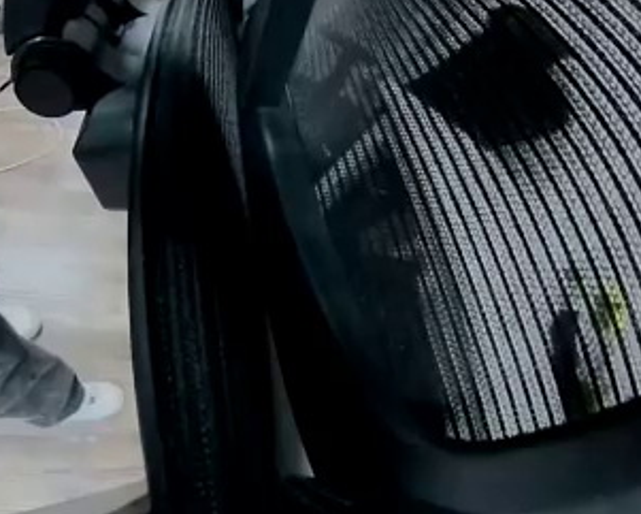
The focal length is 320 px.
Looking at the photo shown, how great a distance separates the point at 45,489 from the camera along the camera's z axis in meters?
0.565

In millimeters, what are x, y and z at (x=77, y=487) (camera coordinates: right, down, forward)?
(-702, 689, 629)

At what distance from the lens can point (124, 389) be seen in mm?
867

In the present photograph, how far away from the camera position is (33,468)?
0.571 metres

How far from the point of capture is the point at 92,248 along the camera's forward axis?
1003 millimetres

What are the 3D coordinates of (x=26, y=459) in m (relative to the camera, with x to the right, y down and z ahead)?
(-0.843, 0.586, 0.570)

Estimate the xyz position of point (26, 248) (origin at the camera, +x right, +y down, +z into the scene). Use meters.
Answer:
(-1.015, -0.073, 0.844)

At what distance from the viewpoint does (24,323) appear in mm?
742

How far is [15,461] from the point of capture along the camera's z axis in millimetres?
546

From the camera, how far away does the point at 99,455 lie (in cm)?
71.7

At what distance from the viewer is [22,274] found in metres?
0.801

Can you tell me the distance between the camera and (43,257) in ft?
2.864
